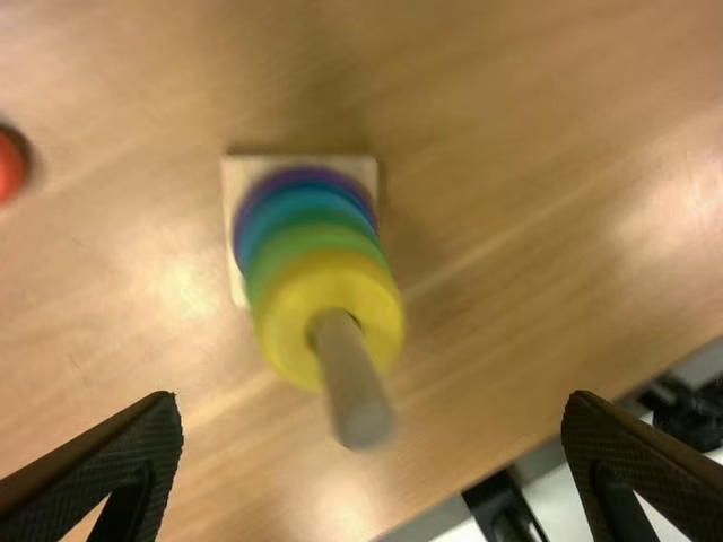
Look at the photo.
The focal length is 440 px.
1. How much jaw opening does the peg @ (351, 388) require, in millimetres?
14 millimetres.
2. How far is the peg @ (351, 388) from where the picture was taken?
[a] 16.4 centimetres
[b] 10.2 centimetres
[b]
